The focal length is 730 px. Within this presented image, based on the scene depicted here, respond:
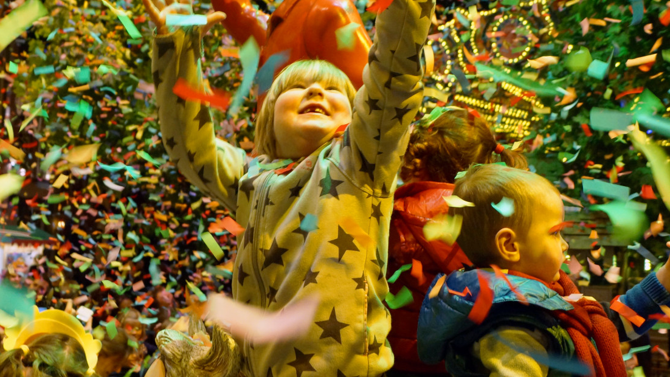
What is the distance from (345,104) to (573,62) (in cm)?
186

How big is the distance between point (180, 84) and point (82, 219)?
6.90 meters

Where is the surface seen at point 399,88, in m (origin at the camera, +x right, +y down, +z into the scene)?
(0.15, -0.23, 1.68)

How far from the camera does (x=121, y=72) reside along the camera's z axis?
28.9 ft

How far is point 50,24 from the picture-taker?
10.0 meters

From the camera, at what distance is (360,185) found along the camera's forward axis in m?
1.81

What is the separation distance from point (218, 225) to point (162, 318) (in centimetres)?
388

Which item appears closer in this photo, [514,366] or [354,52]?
[514,366]

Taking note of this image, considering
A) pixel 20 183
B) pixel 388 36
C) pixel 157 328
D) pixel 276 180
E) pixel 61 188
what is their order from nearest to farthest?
pixel 388 36, pixel 276 180, pixel 20 183, pixel 157 328, pixel 61 188

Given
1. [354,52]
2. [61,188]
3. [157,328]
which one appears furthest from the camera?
[61,188]

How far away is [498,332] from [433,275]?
1.74 feet

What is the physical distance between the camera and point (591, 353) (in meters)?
1.87

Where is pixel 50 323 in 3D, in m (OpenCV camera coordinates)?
(-1.23, 0.59, 3.10)

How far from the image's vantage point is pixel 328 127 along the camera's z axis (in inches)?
80.0

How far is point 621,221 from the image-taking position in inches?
99.4

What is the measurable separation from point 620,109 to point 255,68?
5.48m

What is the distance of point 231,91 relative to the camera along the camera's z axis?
339 inches

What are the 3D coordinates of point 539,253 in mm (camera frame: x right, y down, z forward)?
(538, 170, 1986)

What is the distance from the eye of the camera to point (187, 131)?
7.39 ft

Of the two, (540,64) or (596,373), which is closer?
(596,373)

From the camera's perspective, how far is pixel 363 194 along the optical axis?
1.81 metres

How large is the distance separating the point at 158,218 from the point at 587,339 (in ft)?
23.1

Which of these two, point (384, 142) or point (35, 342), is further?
point (35, 342)
